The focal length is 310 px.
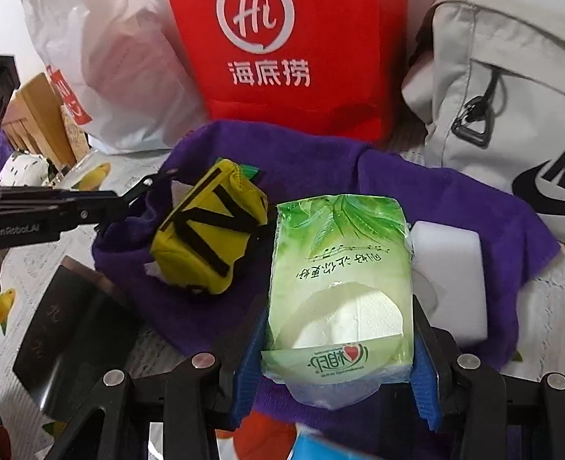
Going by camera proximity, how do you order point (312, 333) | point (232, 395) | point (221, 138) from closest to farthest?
point (232, 395), point (312, 333), point (221, 138)

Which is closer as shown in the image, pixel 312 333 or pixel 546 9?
pixel 312 333

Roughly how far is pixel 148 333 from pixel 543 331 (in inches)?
12.33

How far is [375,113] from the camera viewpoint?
0.876ft

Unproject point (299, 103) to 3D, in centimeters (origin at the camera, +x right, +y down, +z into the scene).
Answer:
(1.4, -12.6, 29.2)

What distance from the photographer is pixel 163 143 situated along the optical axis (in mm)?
380

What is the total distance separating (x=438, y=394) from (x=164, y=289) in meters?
0.220

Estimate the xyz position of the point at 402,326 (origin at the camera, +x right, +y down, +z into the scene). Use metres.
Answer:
(0.037, 0.031, 0.089)

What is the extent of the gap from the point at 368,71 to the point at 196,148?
7.80 inches

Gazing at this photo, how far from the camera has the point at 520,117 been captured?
16.5 centimetres

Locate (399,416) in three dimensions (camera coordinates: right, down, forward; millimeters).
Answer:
(59, 103, 139)

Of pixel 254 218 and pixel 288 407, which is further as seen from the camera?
pixel 254 218

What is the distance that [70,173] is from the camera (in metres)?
0.446

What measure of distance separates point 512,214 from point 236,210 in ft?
0.726

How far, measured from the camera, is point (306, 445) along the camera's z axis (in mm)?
120

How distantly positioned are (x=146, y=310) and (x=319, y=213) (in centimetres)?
16.1

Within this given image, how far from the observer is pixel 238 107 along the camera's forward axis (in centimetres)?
34.0

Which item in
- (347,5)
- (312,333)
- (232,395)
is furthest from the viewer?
(347,5)

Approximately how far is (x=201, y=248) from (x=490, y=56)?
0.261m

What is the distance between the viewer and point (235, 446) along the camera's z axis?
172 mm

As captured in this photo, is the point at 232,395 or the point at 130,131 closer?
the point at 232,395

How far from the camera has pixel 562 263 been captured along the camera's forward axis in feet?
0.602

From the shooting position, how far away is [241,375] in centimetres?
7.4
